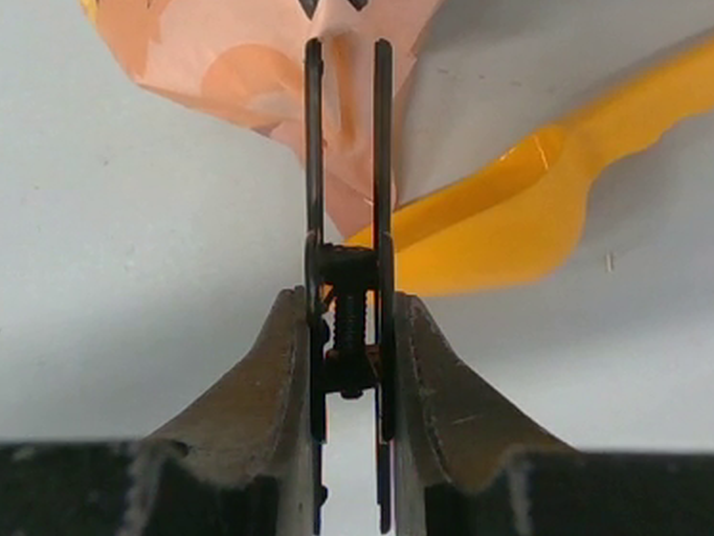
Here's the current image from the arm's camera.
The depth of the spot at pixel [140, 228] is 13 inches.
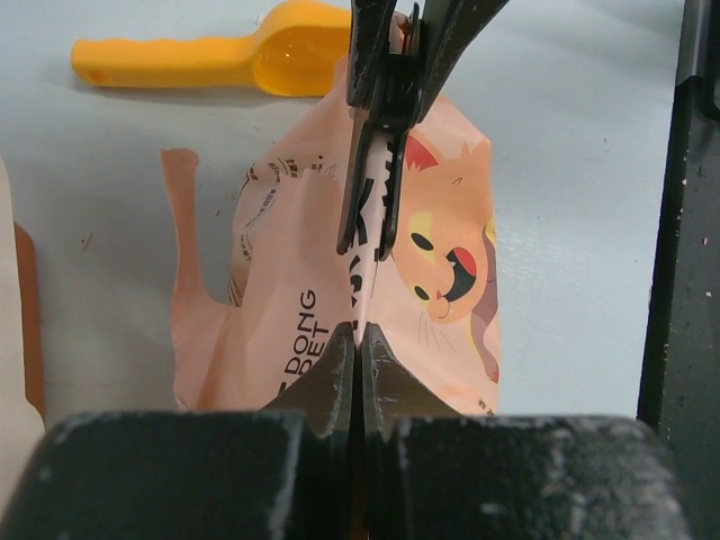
The depth of the spot at pixel [376, 199] is 6 inches.
